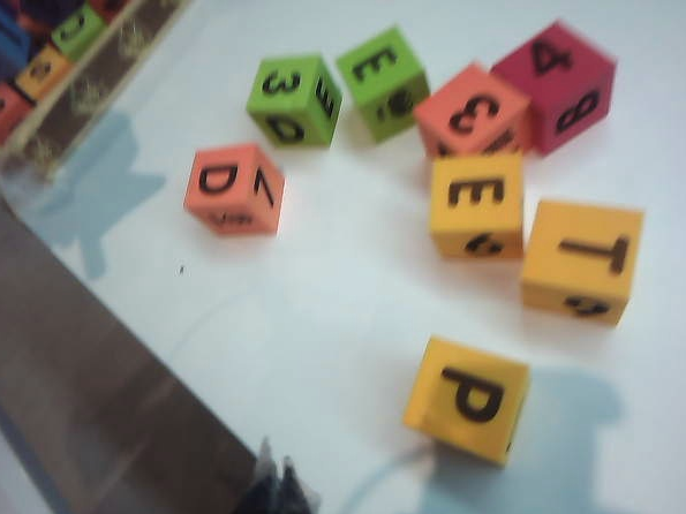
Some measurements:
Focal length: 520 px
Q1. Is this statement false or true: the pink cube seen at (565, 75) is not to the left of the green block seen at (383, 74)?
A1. True

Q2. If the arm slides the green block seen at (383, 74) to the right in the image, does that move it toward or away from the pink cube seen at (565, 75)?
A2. Toward

